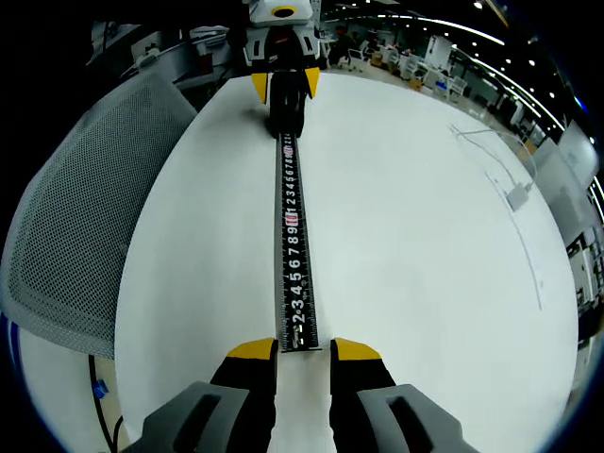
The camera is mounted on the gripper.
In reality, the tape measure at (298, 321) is 2.5cm wide.
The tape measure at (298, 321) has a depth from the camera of 12.6cm.
